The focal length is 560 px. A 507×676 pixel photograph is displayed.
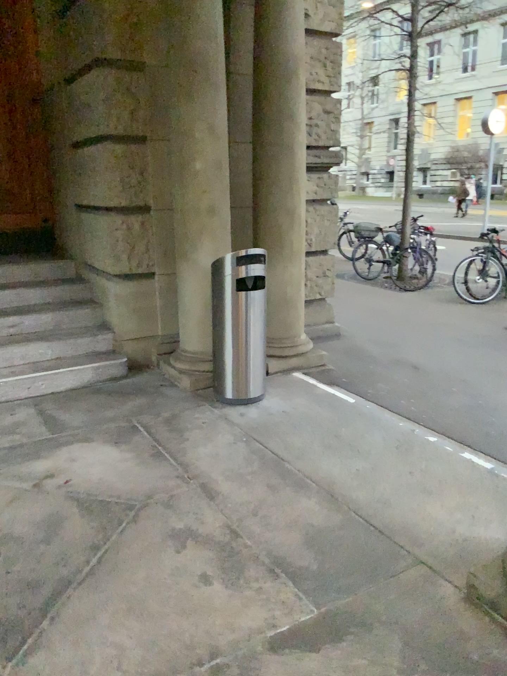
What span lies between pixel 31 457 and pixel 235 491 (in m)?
1.18

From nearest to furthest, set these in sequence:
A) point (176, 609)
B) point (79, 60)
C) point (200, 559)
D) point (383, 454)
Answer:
point (176, 609) → point (200, 559) → point (383, 454) → point (79, 60)

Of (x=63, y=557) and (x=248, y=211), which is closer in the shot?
(x=63, y=557)

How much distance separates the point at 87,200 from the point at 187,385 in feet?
5.31

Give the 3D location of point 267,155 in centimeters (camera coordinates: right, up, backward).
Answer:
(11, 131, -419)

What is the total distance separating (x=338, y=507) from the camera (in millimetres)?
2561

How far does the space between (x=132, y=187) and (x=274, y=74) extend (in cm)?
134

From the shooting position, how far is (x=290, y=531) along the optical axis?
239 cm

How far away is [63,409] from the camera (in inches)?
145

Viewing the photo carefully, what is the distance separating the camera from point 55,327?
451 centimetres

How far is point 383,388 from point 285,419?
1.29 m

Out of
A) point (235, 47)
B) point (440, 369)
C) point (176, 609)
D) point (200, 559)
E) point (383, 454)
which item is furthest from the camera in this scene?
point (440, 369)

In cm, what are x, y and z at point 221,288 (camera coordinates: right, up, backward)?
(-20, 28, -362)

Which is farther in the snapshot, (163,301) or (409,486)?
(163,301)

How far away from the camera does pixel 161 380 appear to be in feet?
13.7

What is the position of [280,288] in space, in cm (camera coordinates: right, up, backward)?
(21, 33, -437)

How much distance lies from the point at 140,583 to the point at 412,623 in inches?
38.2

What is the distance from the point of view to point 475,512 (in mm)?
2512

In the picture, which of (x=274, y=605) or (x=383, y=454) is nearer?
(x=274, y=605)

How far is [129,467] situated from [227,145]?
2.29 metres

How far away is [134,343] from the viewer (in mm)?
4559

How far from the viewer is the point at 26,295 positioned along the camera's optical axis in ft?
15.6

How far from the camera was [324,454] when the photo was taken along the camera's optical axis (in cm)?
307
